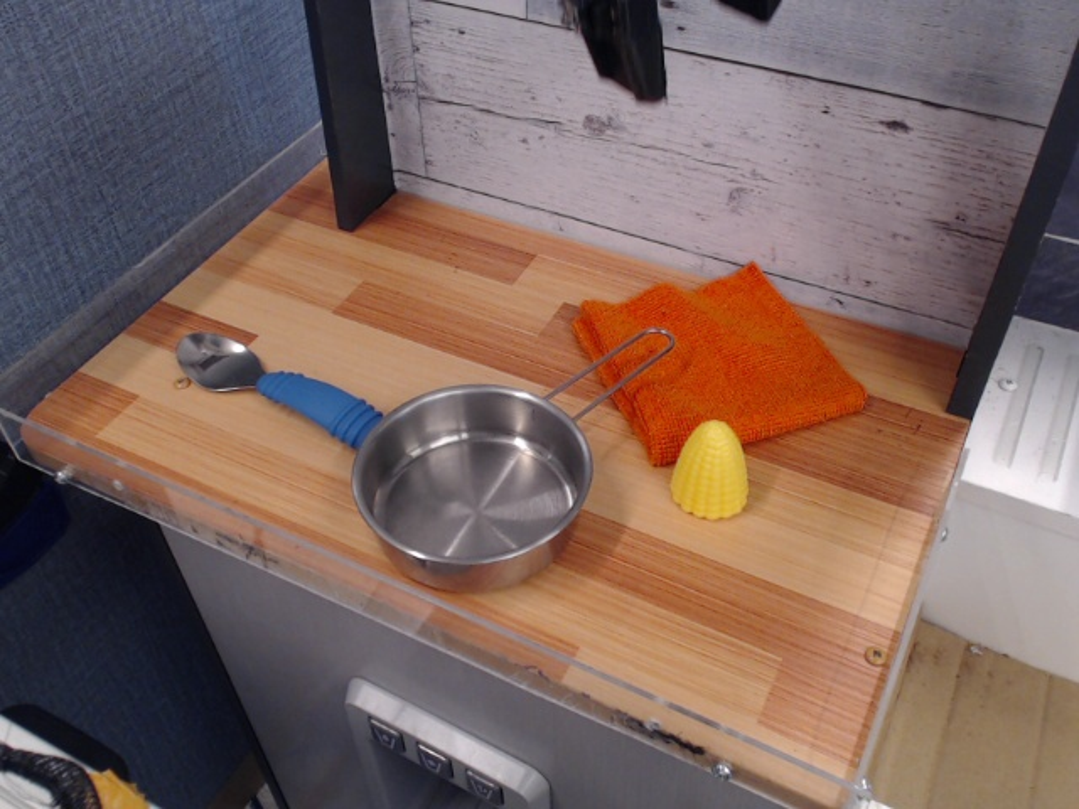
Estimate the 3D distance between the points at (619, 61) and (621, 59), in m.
0.002
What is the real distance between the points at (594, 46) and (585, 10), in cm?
3.2
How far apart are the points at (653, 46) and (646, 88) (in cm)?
1.6
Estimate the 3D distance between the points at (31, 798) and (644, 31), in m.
0.284
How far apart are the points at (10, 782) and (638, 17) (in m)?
0.284
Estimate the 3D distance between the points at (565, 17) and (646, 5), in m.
0.026
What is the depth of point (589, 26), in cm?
33.1
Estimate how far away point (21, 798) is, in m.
0.255
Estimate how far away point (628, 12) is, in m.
0.325
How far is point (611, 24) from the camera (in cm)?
33.4
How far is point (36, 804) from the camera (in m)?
0.254
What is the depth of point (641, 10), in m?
0.328
